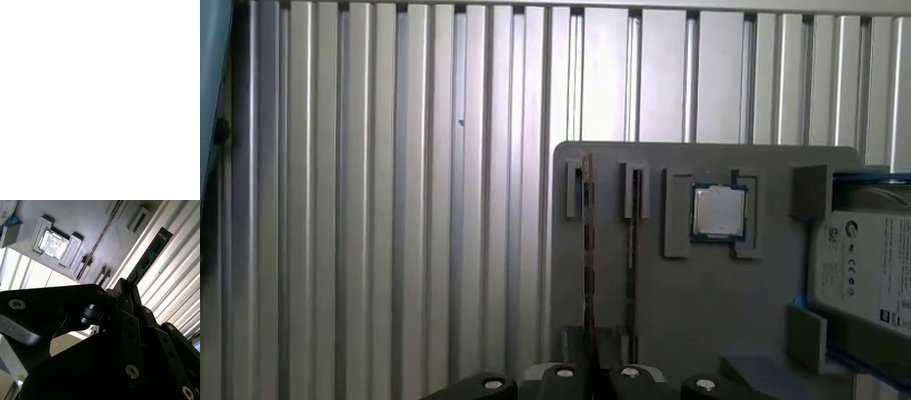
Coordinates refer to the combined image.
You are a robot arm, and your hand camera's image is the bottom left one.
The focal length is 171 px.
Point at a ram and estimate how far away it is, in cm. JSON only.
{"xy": [149, 257], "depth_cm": 13.9}
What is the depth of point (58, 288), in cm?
9.5
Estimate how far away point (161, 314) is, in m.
0.34
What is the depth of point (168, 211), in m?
0.25
